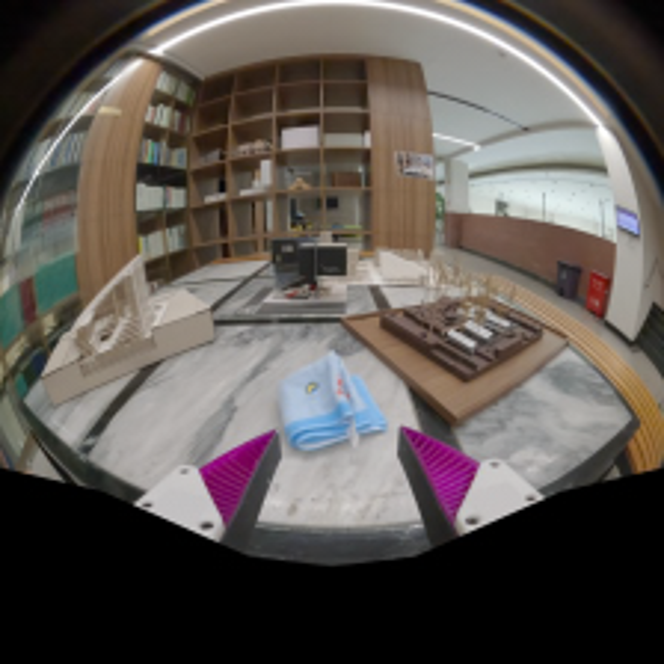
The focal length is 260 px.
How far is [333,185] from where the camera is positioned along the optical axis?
286.6 centimetres

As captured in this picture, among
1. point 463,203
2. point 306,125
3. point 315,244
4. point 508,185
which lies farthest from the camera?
point 463,203

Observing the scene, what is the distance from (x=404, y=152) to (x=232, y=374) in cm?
285.4

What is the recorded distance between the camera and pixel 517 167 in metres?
3.835

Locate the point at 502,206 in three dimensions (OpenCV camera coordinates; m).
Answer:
(4.290, -3.168, 4.890)

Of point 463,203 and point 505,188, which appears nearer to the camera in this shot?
point 505,188

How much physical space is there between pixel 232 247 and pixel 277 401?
2899 mm

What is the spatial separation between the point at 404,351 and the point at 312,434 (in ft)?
0.993

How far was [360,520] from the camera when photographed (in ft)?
0.728

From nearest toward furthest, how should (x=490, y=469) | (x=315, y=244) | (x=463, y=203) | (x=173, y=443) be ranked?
(x=490, y=469)
(x=173, y=443)
(x=315, y=244)
(x=463, y=203)

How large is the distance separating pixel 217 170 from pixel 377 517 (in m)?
3.581

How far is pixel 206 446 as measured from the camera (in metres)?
0.315

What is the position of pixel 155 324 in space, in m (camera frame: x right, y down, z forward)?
(-0.423, -0.017, 0.515)

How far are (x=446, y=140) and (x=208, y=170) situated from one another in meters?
5.630

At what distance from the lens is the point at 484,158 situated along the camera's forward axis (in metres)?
4.662

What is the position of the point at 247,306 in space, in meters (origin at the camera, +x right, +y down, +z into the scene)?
(-0.291, -0.085, 0.856)

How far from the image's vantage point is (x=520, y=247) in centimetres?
422.0

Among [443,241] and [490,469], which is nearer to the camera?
[490,469]

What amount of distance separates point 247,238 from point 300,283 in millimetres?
2221

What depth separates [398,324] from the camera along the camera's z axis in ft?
1.957

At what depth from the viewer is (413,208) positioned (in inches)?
98.28

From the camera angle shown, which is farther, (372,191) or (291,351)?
(372,191)

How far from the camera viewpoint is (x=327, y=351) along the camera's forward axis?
573 mm
